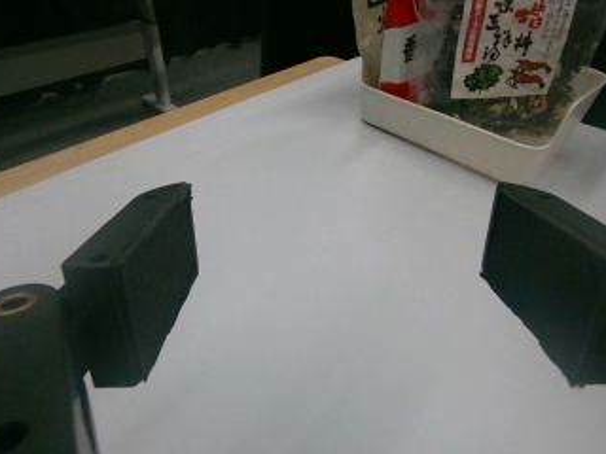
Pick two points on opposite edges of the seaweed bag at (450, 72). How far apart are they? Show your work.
Real size ≈ 19.4 cm
Opposite edges: (381, 72), (576, 72)
Apparent size = 576 − 381 = 195 px
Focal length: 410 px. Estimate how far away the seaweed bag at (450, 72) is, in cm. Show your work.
Distance = focal length × real size / apparent size = 410 × 19.4 / 195 = 40.8 cm
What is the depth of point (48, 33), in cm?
176.7
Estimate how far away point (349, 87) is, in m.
0.604
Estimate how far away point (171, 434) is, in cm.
22.1
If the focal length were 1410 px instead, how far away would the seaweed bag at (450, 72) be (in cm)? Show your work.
Distance = focal length × real size / apparent size = 1410 × 19.4 / 195 = 140.3 cm
